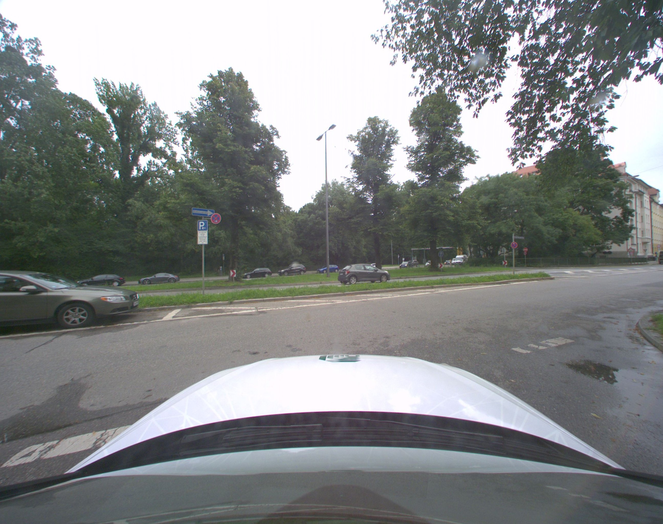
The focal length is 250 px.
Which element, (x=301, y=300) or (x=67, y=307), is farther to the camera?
(x=301, y=300)

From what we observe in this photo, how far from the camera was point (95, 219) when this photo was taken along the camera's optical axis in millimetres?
38222

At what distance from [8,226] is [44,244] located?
372 cm

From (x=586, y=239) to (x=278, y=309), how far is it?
48.4 meters

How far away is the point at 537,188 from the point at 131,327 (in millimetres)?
12301

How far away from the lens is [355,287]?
466 inches

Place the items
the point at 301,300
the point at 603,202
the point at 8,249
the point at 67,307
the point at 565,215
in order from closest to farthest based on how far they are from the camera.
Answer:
the point at 67,307, the point at 301,300, the point at 8,249, the point at 565,215, the point at 603,202

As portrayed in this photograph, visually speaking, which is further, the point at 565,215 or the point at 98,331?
the point at 565,215

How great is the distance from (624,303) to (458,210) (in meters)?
19.2

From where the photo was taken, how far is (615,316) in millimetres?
6388

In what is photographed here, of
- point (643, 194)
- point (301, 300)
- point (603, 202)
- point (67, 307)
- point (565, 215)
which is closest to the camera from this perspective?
point (67, 307)

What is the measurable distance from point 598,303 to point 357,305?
7881mm

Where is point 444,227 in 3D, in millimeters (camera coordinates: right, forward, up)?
(12268, 28045, 3647)

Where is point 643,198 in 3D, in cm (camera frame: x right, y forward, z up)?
(7408, 5983, 1474)

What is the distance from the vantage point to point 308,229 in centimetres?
5092

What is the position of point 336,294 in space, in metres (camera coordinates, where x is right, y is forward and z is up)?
(0.02, 10.96, -1.47)

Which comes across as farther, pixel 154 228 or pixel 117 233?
pixel 117 233

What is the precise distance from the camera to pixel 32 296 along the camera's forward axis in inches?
234

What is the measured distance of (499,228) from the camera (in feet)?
115

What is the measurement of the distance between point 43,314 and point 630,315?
15051mm

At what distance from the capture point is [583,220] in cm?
3665

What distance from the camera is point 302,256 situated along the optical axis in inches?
2109

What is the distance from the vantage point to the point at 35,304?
5993 mm
